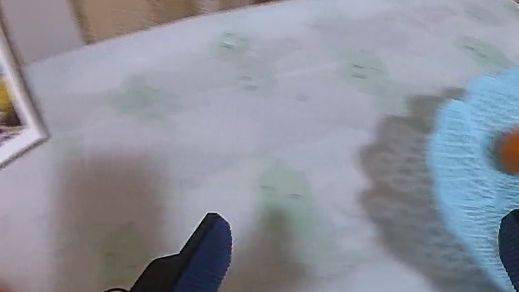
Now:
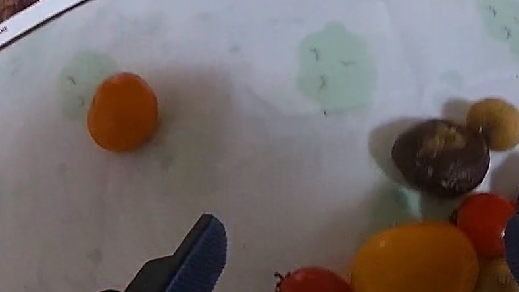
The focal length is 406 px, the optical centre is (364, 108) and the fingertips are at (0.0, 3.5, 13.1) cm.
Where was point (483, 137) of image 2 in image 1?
out of view
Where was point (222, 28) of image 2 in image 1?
[51, 229]
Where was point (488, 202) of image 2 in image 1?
out of view
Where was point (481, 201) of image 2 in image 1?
out of view
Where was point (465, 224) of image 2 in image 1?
out of view
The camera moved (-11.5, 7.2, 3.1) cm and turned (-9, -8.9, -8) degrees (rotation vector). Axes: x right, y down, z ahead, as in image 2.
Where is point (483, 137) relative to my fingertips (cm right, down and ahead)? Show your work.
Same point in image 1: out of view, so can't triangulate
Estimated depth ≈ 17.3 cm
Right of the camera = (x - centre x) · depth / focal length = (483 - 364) · 17.3 / 406 = 5.1 cm
Down from the camera = (y - centre y) · depth / focal length = (137 - 108) · 17.3 / 406 = 1.2 cm
Offset = (right, down, depth) - fingertips = (5.1, 1.2, 17.3) - (0.0, 3.5, 13.1) = (5.1, -2.3, 4.2) cm
If I closed now, would that point be between the fingertips? no
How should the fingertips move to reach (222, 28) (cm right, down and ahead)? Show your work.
Same point in image 1: (51, 229)
Lens distortion: too large to triangulate
Estimated depth ≈ 24.0 cm
Right of the camera ≈ -8.9 cm
Down from the camera ≈ -5.0 cm
Offset = (right, down, depth) - fingertips = (-8.9, -5.0, 24.0) - (0.0, 3.5, 13.1) = (-8.9, -8.5, 10.9) cm
If I closed now, would that point be between the fingertips? no
